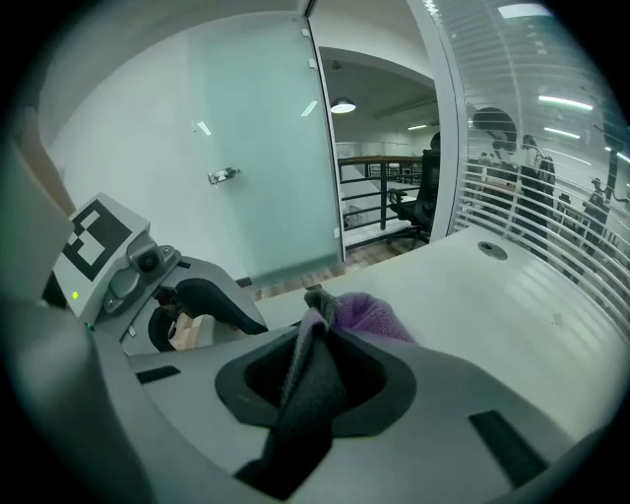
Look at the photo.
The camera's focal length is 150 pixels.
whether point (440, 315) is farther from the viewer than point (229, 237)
no
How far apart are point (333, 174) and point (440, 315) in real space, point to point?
roughly 1180 mm
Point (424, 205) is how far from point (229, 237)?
roughly 1636 mm
